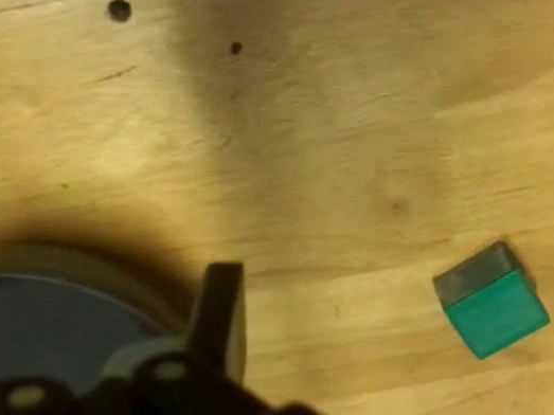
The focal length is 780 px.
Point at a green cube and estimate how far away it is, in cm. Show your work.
Pixel: (492, 305)
Opposite edges: (466, 260), (513, 343)
Apparent size = √((513 - 466)² + (343 - 260)²) = 95 px
Actual size ≈ 4.6 cm
Distance = focal length · actual size / apparent size = 780 · 4.6 / 95 = 37.8 cm
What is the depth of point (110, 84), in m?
0.329
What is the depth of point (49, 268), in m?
0.326
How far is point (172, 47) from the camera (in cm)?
32.4
